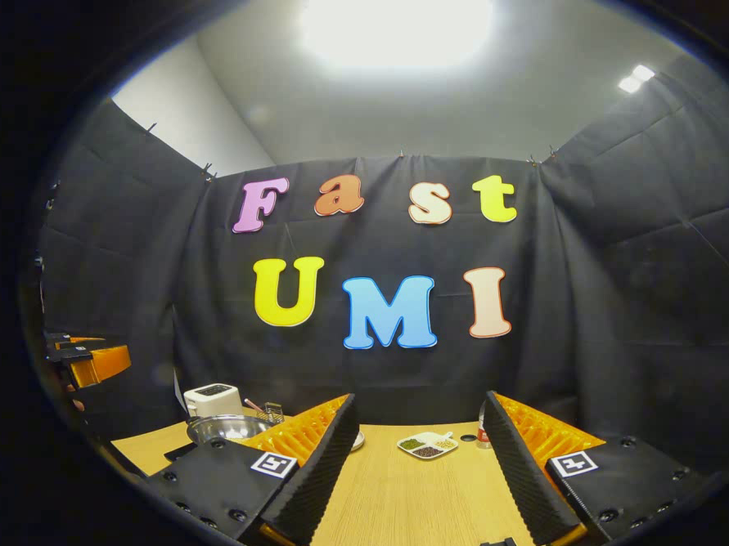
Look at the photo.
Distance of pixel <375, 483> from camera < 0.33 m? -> no
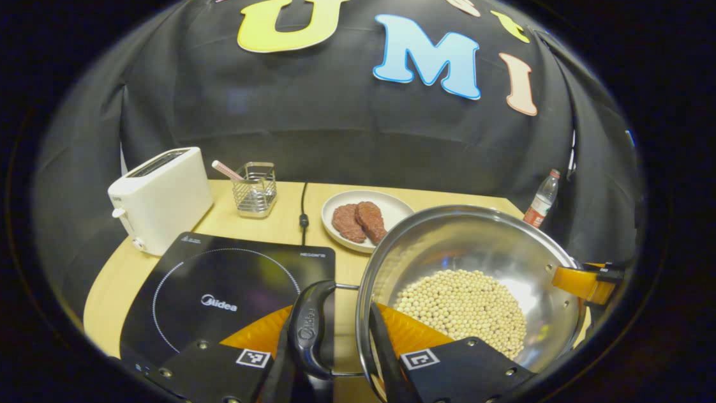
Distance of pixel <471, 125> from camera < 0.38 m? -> no
